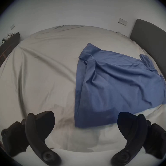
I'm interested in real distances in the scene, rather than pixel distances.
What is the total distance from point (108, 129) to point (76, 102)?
0.10 metres

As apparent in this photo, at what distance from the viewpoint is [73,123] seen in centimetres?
11.7

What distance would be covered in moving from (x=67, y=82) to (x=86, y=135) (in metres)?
0.14

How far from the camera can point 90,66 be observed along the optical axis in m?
0.20

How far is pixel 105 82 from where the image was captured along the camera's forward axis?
180 millimetres

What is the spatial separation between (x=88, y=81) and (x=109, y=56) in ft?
0.60

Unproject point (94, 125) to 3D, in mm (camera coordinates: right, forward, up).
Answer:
(26, 115, -97)

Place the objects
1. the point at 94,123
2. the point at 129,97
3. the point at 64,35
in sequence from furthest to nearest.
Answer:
the point at 64,35 > the point at 129,97 > the point at 94,123

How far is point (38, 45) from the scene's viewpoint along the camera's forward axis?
1.002 ft

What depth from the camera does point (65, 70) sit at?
7.65 inches

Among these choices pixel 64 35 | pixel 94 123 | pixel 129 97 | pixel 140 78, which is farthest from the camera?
pixel 64 35

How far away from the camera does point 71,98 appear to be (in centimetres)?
14.8

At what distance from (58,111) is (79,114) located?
5.1 cm

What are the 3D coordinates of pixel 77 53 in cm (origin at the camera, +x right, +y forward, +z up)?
(-2.3, 24.5, 12.4)

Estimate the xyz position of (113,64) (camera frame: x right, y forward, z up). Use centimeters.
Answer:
(12.7, 22.7, 7.9)

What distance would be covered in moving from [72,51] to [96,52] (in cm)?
11.0

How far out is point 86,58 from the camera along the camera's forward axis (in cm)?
22.4

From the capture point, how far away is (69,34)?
40.7cm

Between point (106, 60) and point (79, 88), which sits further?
point (106, 60)

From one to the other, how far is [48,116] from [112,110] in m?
0.14

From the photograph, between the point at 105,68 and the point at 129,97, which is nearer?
the point at 129,97

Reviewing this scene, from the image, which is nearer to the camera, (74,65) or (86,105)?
(86,105)

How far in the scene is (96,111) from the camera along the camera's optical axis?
131 mm
